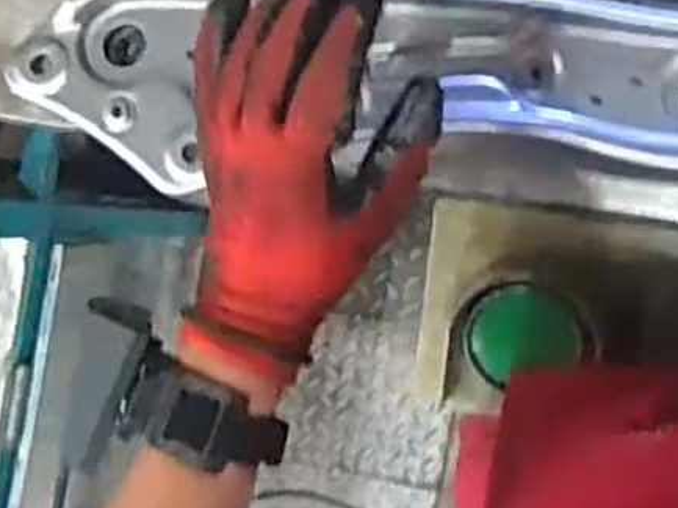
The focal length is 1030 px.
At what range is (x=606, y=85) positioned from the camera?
0.509 meters

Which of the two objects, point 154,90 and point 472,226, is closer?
point 154,90

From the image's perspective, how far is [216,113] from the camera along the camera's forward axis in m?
0.439

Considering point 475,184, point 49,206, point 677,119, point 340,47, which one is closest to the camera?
point 340,47

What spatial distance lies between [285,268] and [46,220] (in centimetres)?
65.9

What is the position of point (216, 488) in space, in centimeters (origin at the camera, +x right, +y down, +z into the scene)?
(-5.1, 9.8, 43.9)

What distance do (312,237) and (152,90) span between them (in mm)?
168

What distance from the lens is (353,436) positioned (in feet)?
4.696

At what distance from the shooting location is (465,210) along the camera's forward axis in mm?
641

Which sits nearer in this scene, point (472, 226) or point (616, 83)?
point (616, 83)

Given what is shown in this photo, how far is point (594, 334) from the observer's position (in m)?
0.593

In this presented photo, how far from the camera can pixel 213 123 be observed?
0.442 m

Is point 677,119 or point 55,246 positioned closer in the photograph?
point 677,119

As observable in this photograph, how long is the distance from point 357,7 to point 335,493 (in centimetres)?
108.6

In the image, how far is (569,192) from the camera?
0.594 meters

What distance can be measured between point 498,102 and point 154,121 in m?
0.179

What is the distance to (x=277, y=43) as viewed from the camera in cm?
42.5

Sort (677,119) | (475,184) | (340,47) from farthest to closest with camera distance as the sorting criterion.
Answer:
(475,184) > (677,119) > (340,47)

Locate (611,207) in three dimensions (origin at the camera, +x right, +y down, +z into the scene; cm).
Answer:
(15.8, -2.7, 58.8)

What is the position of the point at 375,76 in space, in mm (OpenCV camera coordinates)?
(19, -92, 525)

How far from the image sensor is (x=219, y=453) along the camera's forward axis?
0.437m

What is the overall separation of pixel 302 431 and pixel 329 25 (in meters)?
1.074
